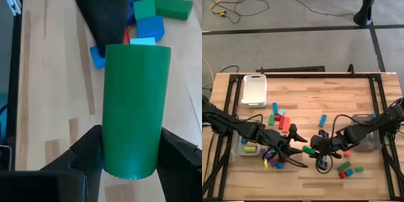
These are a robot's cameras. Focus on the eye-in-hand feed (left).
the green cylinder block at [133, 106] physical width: 3 centimeters
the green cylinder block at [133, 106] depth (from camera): 8 centimeters
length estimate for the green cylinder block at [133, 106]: 6 centimeters
